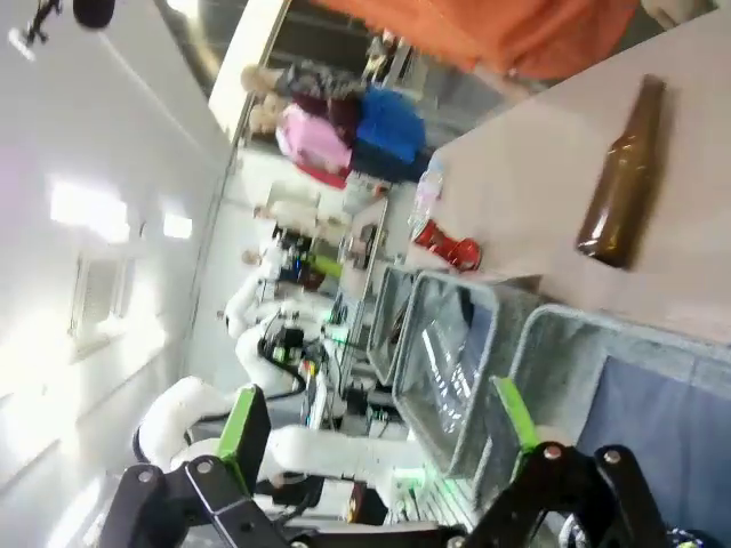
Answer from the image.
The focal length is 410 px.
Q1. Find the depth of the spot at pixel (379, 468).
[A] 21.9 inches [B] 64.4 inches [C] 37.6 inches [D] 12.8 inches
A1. C

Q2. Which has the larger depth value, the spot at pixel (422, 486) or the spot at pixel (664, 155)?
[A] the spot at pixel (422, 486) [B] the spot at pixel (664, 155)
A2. A

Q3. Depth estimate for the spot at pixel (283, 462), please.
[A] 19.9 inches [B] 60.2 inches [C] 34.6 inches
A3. C

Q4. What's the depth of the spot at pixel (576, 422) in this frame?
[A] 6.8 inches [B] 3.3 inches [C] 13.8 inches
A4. C

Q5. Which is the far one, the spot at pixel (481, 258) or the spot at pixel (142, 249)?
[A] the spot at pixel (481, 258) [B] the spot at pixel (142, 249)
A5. B

